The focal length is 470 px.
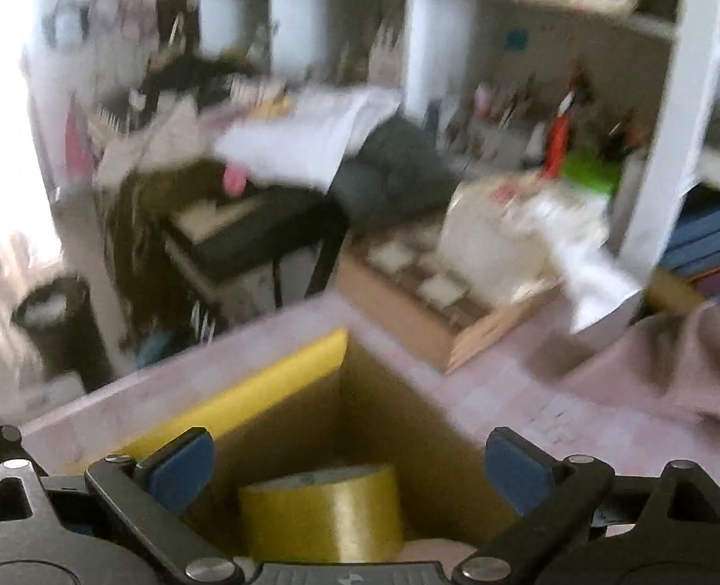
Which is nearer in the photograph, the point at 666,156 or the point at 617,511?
the point at 617,511

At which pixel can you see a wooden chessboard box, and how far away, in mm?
(426, 293), 381 mm

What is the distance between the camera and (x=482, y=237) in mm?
352

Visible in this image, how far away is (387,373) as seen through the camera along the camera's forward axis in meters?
0.224

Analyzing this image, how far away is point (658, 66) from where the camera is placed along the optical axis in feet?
1.683

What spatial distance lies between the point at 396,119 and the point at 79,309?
0.976 metres

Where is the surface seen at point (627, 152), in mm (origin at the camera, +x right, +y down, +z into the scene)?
(334, -180, 501)

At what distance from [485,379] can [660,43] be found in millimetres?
560

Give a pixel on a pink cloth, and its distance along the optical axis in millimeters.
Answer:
[697,369], 306 millimeters

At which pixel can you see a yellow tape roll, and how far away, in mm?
[323,510], 185 mm

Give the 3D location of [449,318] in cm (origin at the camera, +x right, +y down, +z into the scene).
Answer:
(6.9, 2.0, 35.9)

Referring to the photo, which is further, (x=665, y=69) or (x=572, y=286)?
(x=665, y=69)

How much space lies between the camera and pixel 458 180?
0.560 meters

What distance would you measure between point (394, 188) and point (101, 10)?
2076mm

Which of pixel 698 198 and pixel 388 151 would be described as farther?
pixel 388 151

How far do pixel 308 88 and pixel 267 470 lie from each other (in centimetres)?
56.8

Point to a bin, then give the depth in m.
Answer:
(56, 318), 1.046 m

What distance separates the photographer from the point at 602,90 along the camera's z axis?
590 mm

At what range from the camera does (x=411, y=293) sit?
0.381 m

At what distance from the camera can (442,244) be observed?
1.285 feet

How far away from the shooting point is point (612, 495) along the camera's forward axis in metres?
0.076
